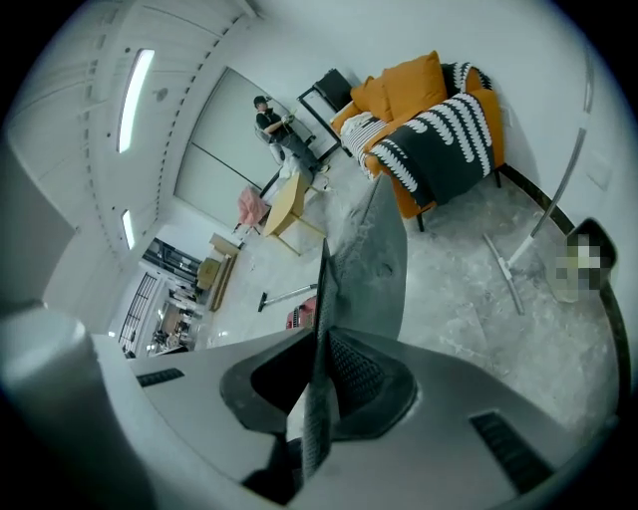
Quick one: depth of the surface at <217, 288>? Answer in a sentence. Relative to the camera, the surface at <217, 288> sits at a depth of 393.9 centimeters.
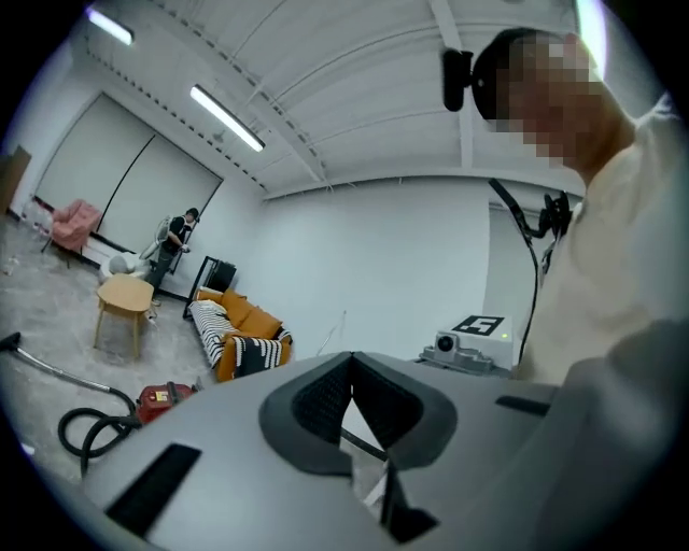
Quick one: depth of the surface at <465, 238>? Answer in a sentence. Relative to the camera, the surface at <465, 238> sits at a depth of 124.1 centimeters.
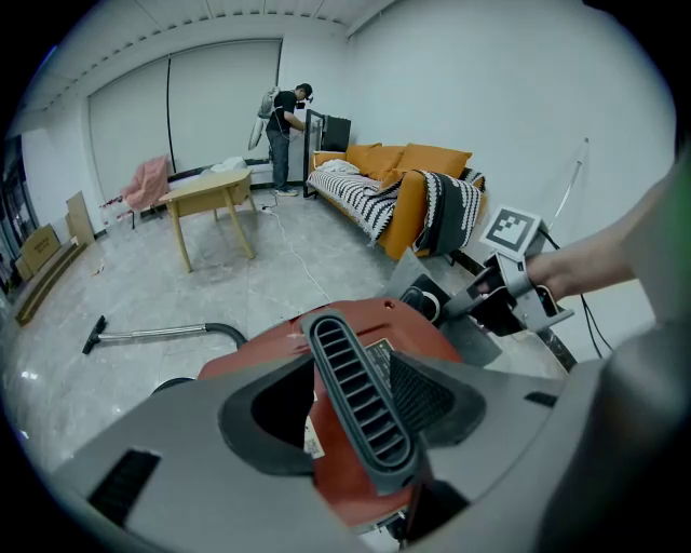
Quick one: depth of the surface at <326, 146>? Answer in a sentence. Relative to the camera, the surface at <326, 146> sits at a depth of 180.5 centimeters.
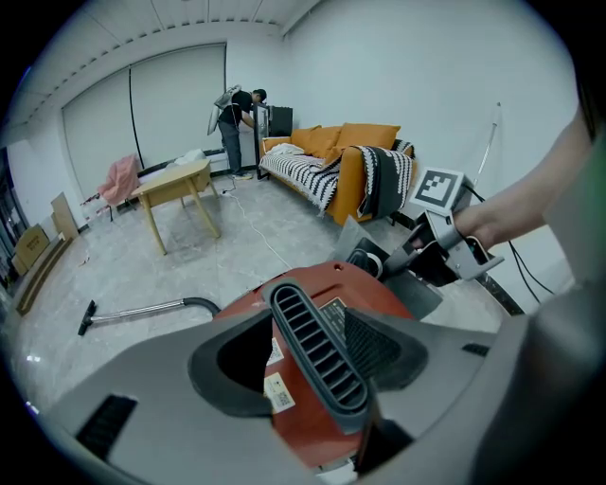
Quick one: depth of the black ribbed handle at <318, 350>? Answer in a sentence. Relative to the camera, the black ribbed handle at <318, 350> sits at a depth of 7.7 centimeters.
